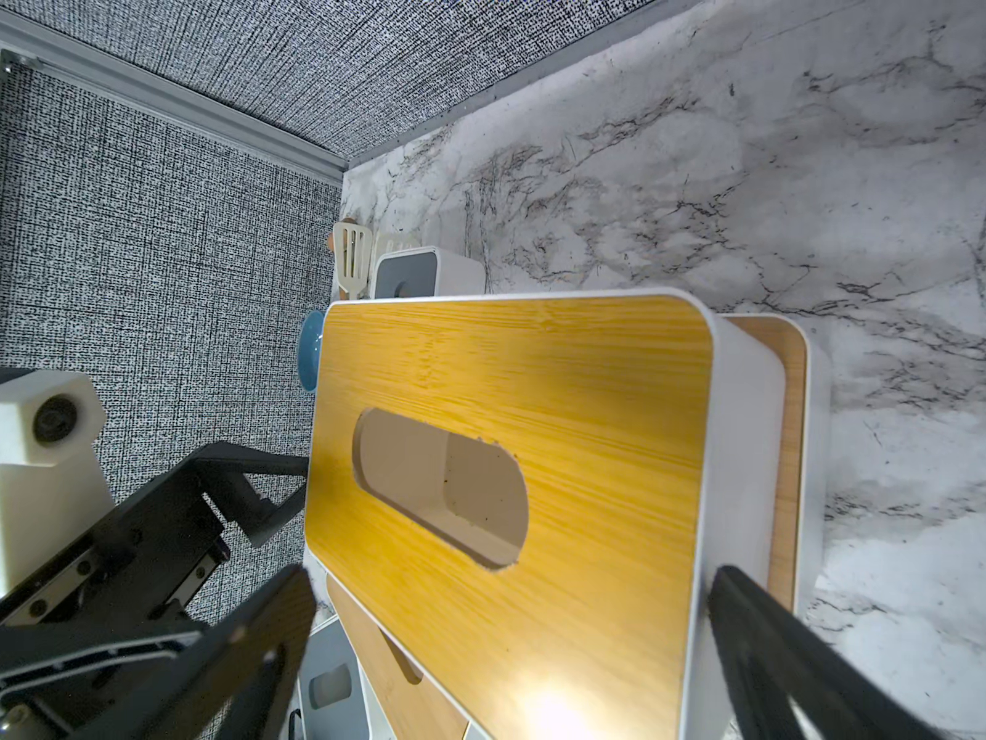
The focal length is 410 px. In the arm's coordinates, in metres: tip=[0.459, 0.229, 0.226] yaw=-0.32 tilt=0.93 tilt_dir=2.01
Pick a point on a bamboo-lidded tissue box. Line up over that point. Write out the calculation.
Bamboo-lidded tissue box: at (546, 451)
Where the gripper would land: (555, 578)
Error right in the picture ≈ -0.002 m
Error up in the picture ≈ 0.030 m
Picture right, in the arm's axes = (cos(yaw), sin(yaw)) = (cos(-0.32), sin(-0.32)) = (0.949, -0.315)
Picture up, in the arm's axes = (-sin(yaw), cos(yaw)) = (0.315, 0.949)
Move = error right · picture right + error up · picture up = -0.002 · (0.949, -0.315) + 0.030 · (0.315, 0.949) = (0.008, 0.029) m
Target = tip + move = (0.459, 0.229) + (0.008, 0.029) = (0.467, 0.258) m
Distance to move = √(0.008² + 0.029²) = 0.030 m
Lined up already (within 0.02 m)? 0.030 ≥ 0.02, so no
